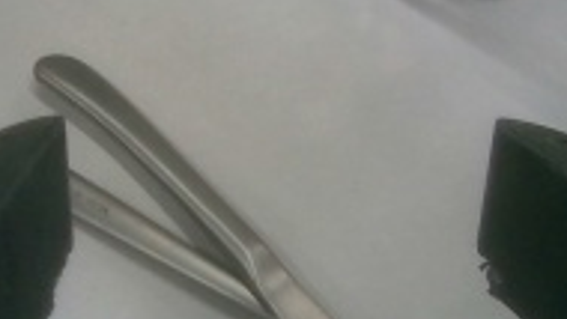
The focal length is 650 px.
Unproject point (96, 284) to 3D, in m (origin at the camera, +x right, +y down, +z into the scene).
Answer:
(-0.053, 0.036, 0.183)

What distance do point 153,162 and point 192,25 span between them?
0.208ft

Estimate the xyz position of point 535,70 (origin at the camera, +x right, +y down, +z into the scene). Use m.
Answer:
(0.085, -0.031, 0.229)

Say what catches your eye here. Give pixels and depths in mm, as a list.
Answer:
- fork [287, 305]: 173 mm

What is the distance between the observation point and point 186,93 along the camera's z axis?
0.22 meters

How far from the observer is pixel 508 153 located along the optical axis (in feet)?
0.32

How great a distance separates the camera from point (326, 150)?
21.0 cm

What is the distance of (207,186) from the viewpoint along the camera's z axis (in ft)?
0.65

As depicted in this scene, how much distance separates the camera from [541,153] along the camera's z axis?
0.09 meters

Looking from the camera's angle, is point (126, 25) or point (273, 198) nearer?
point (273, 198)

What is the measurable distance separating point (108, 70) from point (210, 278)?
0.09 meters

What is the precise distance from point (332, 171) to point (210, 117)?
0.146 feet

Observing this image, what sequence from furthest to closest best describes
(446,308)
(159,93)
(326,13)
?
(326,13) > (159,93) > (446,308)

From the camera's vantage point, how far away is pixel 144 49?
0.23m

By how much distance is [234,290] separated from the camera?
0.18 meters

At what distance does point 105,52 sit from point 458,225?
134mm

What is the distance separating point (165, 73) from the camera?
22.6 centimetres

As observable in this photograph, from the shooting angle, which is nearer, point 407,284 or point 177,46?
point 407,284
